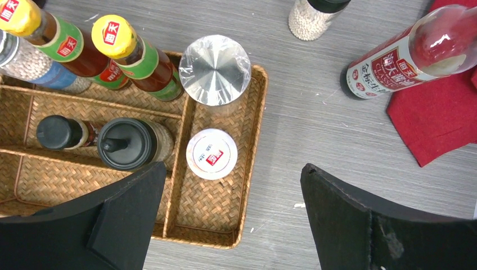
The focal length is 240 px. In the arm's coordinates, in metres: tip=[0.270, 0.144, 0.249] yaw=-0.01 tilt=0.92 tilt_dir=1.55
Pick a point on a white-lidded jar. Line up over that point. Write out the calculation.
White-lidded jar: pixel (211, 153)
Going straight down, the gripper lands at: (230, 159)
Offset right in the image ≈ -0.023 m
Offset up in the image ≈ 0.007 m
Image right, in the arm's axes = (cos(yaw), sin(yaw)) = (cos(-0.01), sin(-0.01)) = (1.000, -0.010)
Image up, in the arm's axes = (-sin(yaw), cos(yaw)) = (0.010, 1.000)
Move = offset right * image right + offset up * image up = -0.023 * (1.000, -0.010) + 0.007 * (0.010, 1.000) = (-0.023, 0.007) m
New position = tip + move = (0.270, 0.144) + (-0.023, 0.007) = (0.247, 0.151) m
Distance to move = sqrt((-0.023)^2 + 0.007^2) = 0.024 m
Already lined up (within 0.02 m)? 0.024 >= 0.02, so no
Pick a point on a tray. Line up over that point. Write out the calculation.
Tray: pixel (46, 176)
Going straight down, the gripper lands at: (230, 159)
Offset right in the image ≈ -0.288 m
Offset up in the image ≈ -0.030 m
Image right, in the arm's axes = (cos(yaw), sin(yaw)) = (cos(-0.01), sin(-0.01)) = (1.000, -0.010)
Image up, in the arm's axes = (-sin(yaw), cos(yaw)) = (0.010, 1.000)
Move = offset right * image right + offset up * image up = -0.288 * (1.000, -0.010) + (-0.030) * (0.010, 1.000) = (-0.288, -0.027) m
New position = tip + move = (0.270, 0.144) + (-0.288, -0.027) = (-0.018, 0.117) m
Distance to move = sqrt((-0.288)^2 + (-0.027)^2) = 0.289 m
Already lined up (within 0.02 m)? 0.289 >= 0.02, so no
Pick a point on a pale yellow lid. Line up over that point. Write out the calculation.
Pale yellow lid: pixel (113, 33)
Going straight down, the gripper lands at: (230, 159)
Offset right in the image ≈ -0.093 m
Offset up in the image ≈ 0.104 m
Image right, in the arm's axes = (cos(yaw), sin(yaw)) = (cos(-0.01), sin(-0.01)) = (1.000, -0.010)
Image up, in the arm's axes = (-sin(yaw), cos(yaw)) = (0.010, 1.000)
Move = offset right * image right + offset up * image up = -0.093 * (1.000, -0.010) + 0.104 * (0.010, 1.000) = (-0.092, 0.105) m
New position = tip + move = (0.270, 0.144) + (-0.092, 0.105) = (0.178, 0.249) m
Distance to move = sqrt((-0.092)^2 + 0.105^2) = 0.140 m
Already lined up (within 0.02 m)? 0.140 >= 0.02, so no
